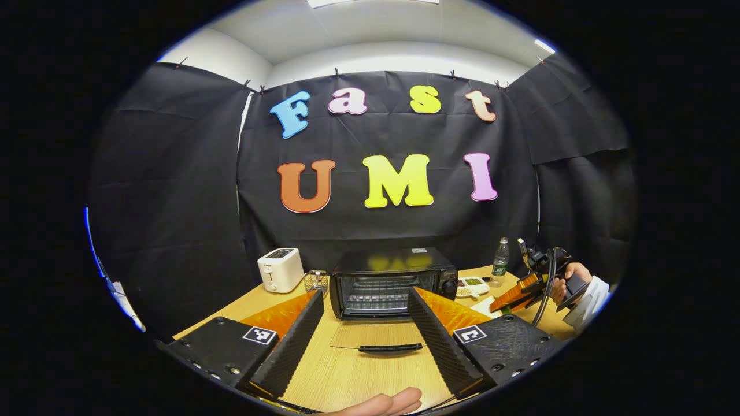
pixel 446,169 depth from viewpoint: 819 millimetres.
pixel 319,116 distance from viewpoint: 840 millimetres.
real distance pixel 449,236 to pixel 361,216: 439 millimetres.
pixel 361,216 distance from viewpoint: 849 millimetres.
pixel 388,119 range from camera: 821 millimetres.
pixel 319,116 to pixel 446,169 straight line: 721 millimetres.
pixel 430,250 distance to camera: 591 millimetres.
